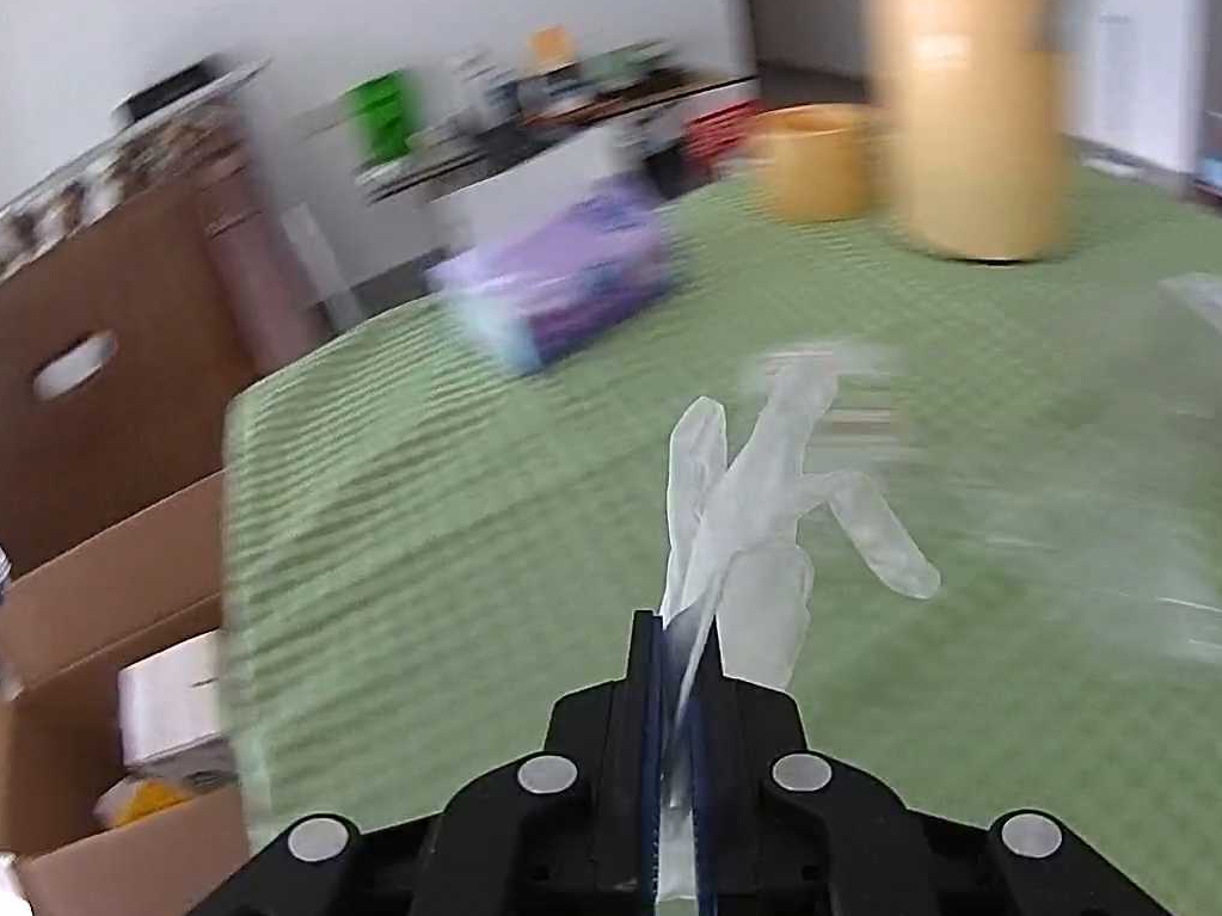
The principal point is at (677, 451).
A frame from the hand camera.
<question>Estimate the camera-relative 3D coordinates of the purple tissue pack. Units: cm. Axes: x forward, y left, z up.</question>
<answer>(43.9, 8.8, 8.6)</answer>
